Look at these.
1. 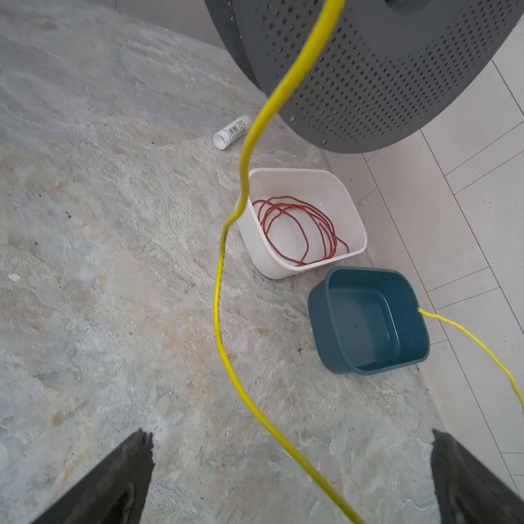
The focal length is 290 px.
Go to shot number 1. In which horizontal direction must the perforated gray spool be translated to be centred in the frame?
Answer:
Left.
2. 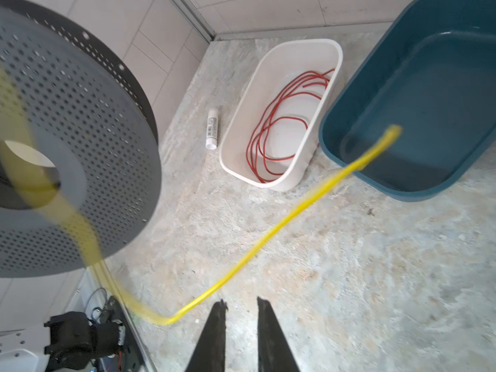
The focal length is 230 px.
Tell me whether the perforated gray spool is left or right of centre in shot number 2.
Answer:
Left.
